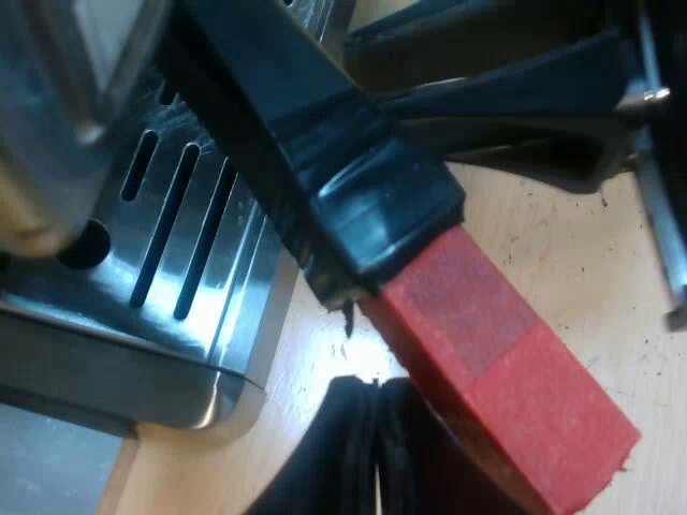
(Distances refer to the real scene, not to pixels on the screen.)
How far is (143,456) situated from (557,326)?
20.1 centimetres

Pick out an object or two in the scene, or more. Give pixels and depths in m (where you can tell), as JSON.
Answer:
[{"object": "handle", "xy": [247, 75]}, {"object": "pale bench", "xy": [558, 247], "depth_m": 0.334}, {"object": "blurred metal mass", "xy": [43, 118]}, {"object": "tray", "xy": [247, 306], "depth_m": 0.241}]

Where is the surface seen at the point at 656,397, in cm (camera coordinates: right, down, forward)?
(14.9, 6.1, 32.1)

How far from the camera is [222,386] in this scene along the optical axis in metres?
0.234

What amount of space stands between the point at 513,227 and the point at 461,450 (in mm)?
258

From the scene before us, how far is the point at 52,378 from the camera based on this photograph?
223 mm

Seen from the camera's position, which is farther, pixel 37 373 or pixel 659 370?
pixel 659 370

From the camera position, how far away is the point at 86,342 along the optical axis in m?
0.226

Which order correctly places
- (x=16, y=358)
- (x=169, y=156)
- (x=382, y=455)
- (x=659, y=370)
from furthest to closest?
(x=659, y=370) > (x=169, y=156) > (x=16, y=358) > (x=382, y=455)

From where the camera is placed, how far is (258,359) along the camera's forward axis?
25.1cm

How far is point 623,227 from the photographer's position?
1.128 feet

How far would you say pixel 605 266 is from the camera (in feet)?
1.102

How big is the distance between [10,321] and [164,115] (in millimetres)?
94

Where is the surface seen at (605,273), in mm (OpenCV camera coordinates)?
(130, -1, 335)

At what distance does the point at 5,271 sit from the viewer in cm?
22.5

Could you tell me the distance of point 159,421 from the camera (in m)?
0.229

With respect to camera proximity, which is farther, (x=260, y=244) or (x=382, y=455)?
(x=260, y=244)
